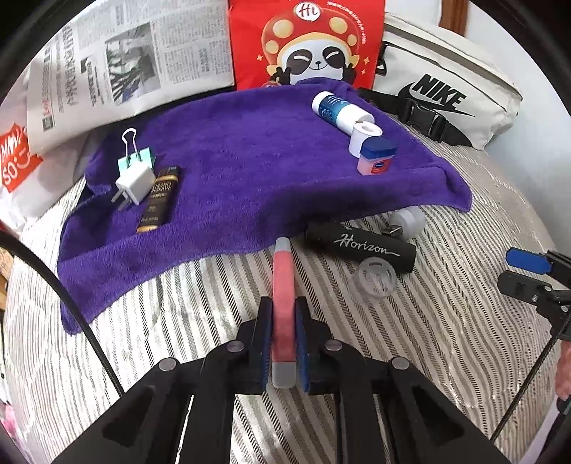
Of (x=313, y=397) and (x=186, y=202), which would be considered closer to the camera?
(x=313, y=397)

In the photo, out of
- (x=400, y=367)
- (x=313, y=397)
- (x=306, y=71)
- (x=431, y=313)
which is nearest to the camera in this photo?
(x=400, y=367)

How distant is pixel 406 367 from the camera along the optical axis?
0.06 metres

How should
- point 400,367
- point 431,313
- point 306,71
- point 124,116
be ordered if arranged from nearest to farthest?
point 400,367
point 431,313
point 124,116
point 306,71

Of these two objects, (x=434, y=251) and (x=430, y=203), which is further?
(x=430, y=203)

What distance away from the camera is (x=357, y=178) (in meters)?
0.13

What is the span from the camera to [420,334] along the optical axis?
0.370ft

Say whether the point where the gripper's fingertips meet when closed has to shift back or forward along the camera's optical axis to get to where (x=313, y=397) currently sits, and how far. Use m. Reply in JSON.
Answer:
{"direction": "back", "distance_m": 0.032}

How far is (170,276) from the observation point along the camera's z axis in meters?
0.14

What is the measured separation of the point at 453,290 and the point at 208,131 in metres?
0.29

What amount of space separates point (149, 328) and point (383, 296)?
14.4 centimetres

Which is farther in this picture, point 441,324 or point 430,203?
point 430,203

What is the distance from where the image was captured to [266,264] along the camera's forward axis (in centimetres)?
14.0

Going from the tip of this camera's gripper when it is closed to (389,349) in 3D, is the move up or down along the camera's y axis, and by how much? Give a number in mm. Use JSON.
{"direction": "down", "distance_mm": 26}

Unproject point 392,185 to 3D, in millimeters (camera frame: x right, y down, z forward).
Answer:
(78, -44, 136)

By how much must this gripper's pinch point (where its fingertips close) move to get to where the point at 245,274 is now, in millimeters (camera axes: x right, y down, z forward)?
(-22, -18, 6)

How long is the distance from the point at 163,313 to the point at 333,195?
5.14 inches

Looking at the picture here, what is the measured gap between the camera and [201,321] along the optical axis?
0.12 metres

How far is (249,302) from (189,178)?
12.6cm

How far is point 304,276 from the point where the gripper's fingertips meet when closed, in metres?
0.02

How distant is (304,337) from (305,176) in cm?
13.6

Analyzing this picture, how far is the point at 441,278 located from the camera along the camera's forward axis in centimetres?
13.3

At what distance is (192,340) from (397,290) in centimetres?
13.3

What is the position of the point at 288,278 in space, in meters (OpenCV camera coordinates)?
(0.004, 0.017, 0.121)

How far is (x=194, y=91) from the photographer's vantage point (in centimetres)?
20.4

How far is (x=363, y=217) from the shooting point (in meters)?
0.16

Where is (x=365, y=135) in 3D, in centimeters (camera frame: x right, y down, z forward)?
(7.7, -10.4, 17.3)
